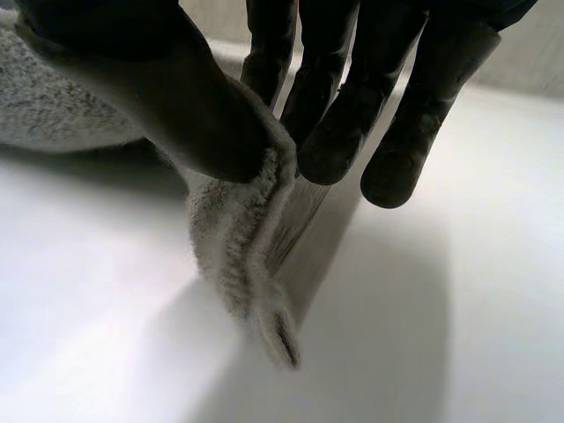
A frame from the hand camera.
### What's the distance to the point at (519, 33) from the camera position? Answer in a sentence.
The z-distance from the camera to the point at (519, 33) is 51.7 centimeters.

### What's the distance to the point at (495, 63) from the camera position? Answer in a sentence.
The z-distance from the camera to the point at (495, 63) is 54.7 centimeters.

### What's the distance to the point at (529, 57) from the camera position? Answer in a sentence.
The z-distance from the camera to the point at (529, 57) is 52.6 centimeters.

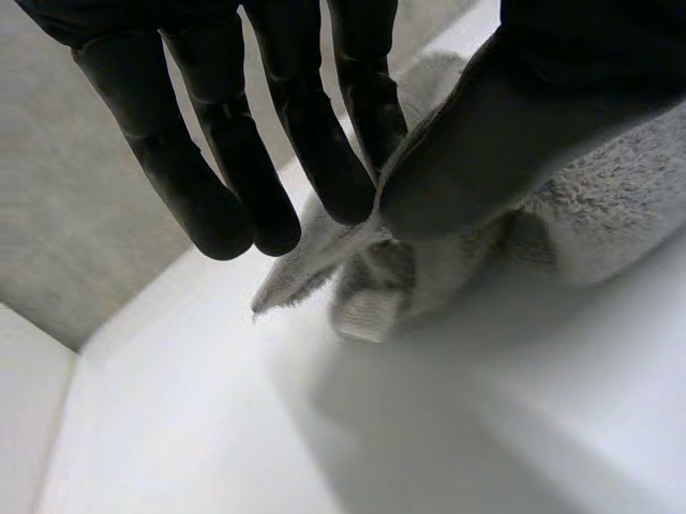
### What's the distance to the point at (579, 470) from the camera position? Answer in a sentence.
The z-distance from the camera to the point at (579, 470) is 16.2 centimeters.

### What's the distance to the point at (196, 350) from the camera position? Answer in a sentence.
The z-distance from the camera to the point at (196, 350) is 40.9 centimeters.

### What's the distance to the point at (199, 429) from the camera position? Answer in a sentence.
The z-distance from the camera to the point at (199, 429) is 31.8 centimeters.

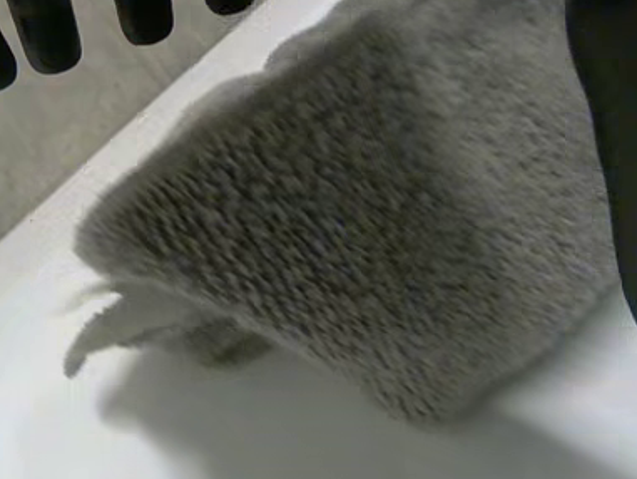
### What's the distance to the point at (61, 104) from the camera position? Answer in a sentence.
The z-distance from the camera to the point at (61, 104) is 64.9 centimeters.

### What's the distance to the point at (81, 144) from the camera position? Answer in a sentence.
The z-distance from the camera to the point at (81, 144) is 66.8 centimeters.

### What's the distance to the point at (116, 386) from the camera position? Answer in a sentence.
The z-distance from the camera to the point at (116, 386) is 31.9 centimeters.

